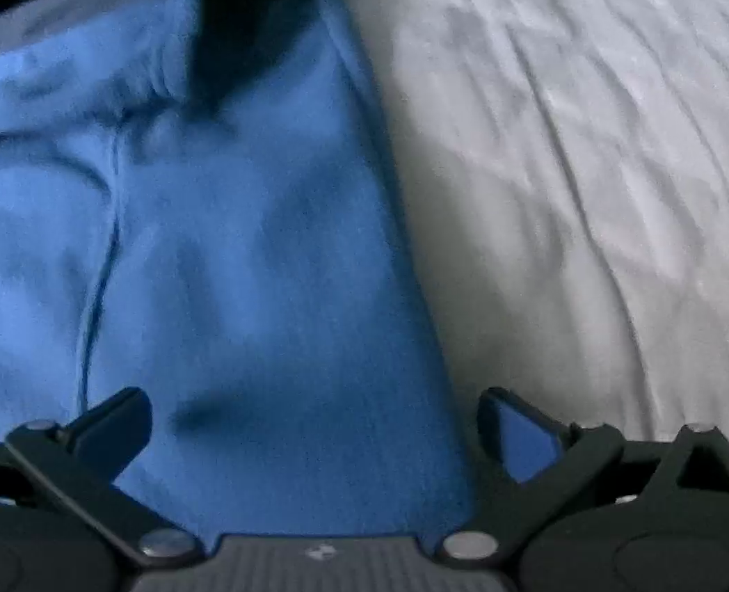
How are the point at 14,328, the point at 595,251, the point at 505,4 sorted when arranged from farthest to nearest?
1. the point at 505,4
2. the point at 14,328
3. the point at 595,251

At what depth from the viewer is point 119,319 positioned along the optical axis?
183mm

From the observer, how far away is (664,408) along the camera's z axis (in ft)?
0.462

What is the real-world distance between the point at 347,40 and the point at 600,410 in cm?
19.4

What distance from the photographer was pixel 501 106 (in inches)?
7.82

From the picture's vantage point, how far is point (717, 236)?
0.157 meters

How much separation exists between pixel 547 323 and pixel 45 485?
0.479 ft

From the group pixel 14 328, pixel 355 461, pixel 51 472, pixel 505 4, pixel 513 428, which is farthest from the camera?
pixel 505 4

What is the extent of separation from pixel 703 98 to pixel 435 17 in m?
0.137

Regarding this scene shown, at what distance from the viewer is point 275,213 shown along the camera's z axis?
18.6 cm

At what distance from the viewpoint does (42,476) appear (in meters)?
0.066

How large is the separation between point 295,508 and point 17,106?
26.8 cm

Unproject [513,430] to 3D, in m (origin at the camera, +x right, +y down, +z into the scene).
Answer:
(0.034, 0.031, 0.112)

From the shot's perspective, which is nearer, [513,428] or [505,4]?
[513,428]

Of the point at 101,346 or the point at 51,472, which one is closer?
the point at 51,472

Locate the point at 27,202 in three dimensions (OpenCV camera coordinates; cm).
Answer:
(-17.5, -4.7, 22.4)

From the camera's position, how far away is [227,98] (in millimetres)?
223

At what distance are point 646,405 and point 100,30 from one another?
310 millimetres

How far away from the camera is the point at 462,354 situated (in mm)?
163

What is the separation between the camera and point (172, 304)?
180 millimetres

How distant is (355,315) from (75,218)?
14.7cm

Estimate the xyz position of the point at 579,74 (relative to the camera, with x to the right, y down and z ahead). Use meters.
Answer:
(0.097, -0.096, 0.198)
